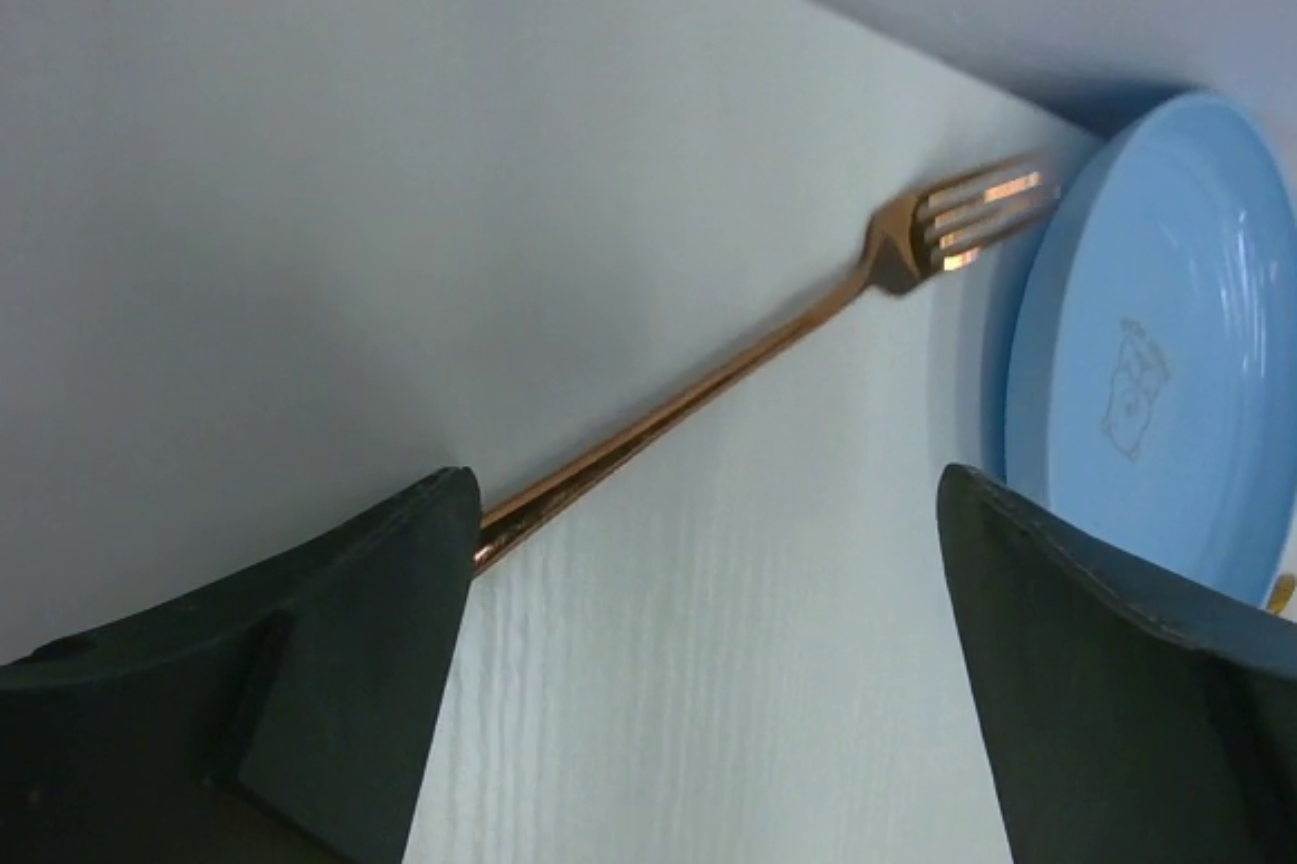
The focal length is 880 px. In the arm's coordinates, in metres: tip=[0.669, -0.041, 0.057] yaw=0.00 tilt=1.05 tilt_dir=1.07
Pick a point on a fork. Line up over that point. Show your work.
Fork: pixel (925, 233)
Where the gripper would land: (609, 475)
Gap right in the picture ≈ 0.090 m
Gap up in the picture ≈ 0.055 m
Picture right, in the arm's axes = (cos(yaw), sin(yaw)) = (cos(0.00), sin(0.00)) = (1.000, 0.000)
Picture up, in the arm's axes = (-sin(yaw), cos(yaw)) = (0.000, 1.000)
Move = gap right × picture right + gap up × picture up = 0.090 × (1.000, 0.000) + 0.055 × (0.000, 1.000) = (0.090, 0.055) m
Goal = tip + move = (0.669, -0.041) + (0.090, 0.055) = (0.759, 0.014) m
Distance to move = √(0.090² + 0.055²) = 0.105 m
Lined up already (within 0.02 m)? 0.105 ≥ 0.02, so no
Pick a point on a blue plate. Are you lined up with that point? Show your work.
Blue plate: pixel (1159, 376)
Where the gripper would land: (609, 475)
Gap right in the picture ≈ 0.229 m
Gap up in the picture ≈ 0.018 m
Picture right, in the arm's axes = (cos(yaw), sin(yaw)) = (cos(0.00), sin(0.00)) = (1.000, 0.000)
Picture up, in the arm's axes = (-sin(yaw), cos(yaw)) = (0.000, 1.000)
Move = gap right × picture right + gap up × picture up = 0.229 × (1.000, 0.000) + 0.018 × (0.000, 1.000) = (0.229, 0.018) m
Goal = tip + move = (0.669, -0.041) + (0.229, 0.018) = (0.898, -0.023) m
Distance to move = √(0.229² + 0.018²) = 0.230 m
Lined up (within 0.02 m)? 0.230 ≥ 0.02, so no
